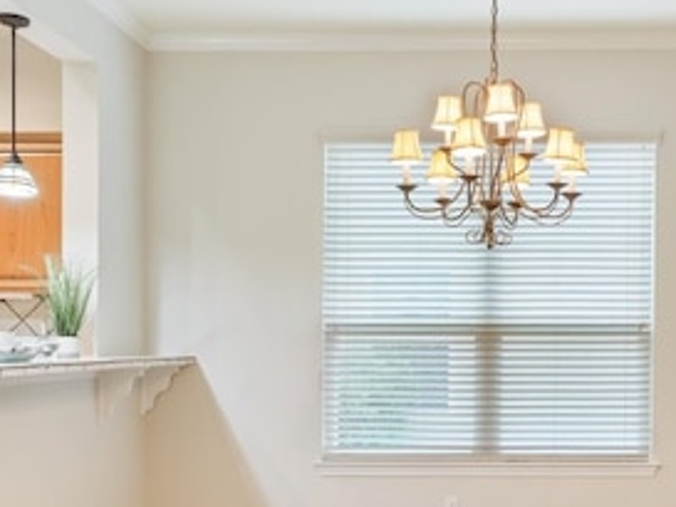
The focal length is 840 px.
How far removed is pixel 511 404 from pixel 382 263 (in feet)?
3.54

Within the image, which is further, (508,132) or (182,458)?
(182,458)

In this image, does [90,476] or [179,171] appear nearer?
[90,476]

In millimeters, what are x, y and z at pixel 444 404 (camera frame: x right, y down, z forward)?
(600, 852, 4673)

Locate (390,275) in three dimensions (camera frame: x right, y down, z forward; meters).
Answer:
(0.30, 0.13, 4.81)

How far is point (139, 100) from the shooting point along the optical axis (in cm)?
512

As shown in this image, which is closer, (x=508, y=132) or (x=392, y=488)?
(x=508, y=132)

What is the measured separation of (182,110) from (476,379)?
7.38 ft

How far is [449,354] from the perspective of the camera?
15.4 feet

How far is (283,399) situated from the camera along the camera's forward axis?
4.83m

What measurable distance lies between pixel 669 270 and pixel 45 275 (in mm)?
3384

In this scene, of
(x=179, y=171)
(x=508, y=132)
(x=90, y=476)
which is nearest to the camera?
(x=508, y=132)

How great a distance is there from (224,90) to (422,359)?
74.1 inches

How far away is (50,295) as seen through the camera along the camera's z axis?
14.1 ft

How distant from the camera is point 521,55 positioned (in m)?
4.78

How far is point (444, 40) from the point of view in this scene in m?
4.87

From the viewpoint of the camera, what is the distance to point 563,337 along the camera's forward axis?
4.59 metres

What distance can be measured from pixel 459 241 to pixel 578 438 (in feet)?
4.26

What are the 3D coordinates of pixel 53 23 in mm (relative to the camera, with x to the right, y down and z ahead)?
(-1229, -997, 4253)

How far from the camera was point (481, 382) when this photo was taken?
4.65 meters

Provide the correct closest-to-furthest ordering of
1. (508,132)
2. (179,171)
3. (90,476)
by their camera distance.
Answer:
(508,132) → (90,476) → (179,171)

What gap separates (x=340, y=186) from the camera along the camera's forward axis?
4913 mm

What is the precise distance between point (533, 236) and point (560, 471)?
1.33m
